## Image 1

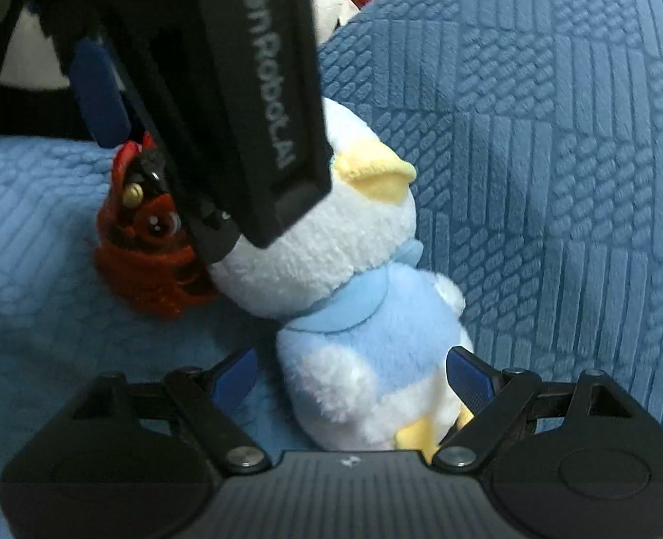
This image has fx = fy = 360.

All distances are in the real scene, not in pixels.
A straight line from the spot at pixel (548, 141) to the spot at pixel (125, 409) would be 0.187 meters long.
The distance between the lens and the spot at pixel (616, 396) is 0.064 meters.
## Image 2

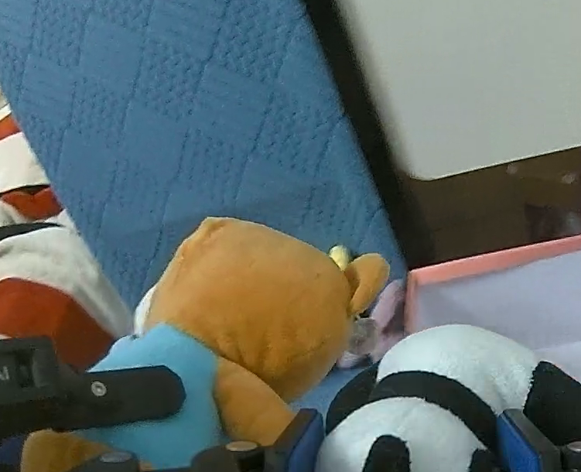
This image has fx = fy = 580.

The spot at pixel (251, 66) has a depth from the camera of 0.407 meters.
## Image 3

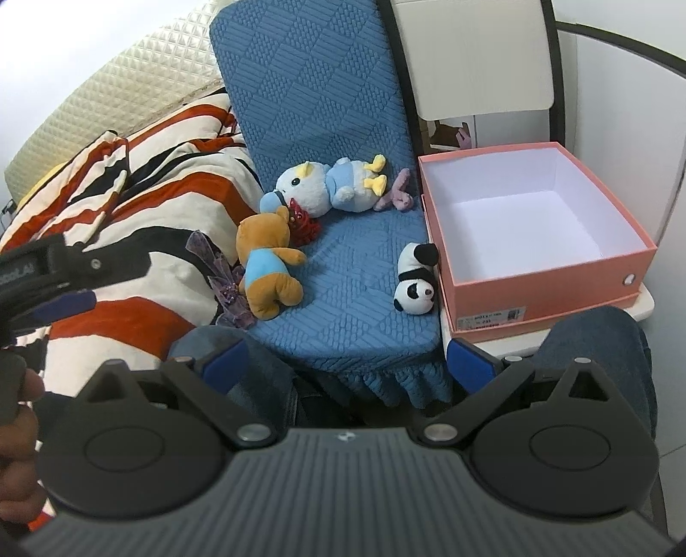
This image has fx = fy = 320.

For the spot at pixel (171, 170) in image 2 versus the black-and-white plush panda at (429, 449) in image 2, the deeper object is the spot at pixel (171, 170) in image 2.
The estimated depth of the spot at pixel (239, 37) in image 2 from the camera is 0.398 meters.
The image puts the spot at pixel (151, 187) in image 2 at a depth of 0.485 meters.
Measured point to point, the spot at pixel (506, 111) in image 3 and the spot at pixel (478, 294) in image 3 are 0.398 meters apart.
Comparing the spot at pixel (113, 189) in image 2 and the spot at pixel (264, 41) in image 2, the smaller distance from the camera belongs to the spot at pixel (264, 41) in image 2.
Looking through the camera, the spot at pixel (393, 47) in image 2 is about 0.358 meters away.
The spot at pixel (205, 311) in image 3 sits 0.505 meters from the camera.
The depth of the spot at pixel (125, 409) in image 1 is 0.069 meters.
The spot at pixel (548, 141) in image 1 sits 0.137 meters from the camera.
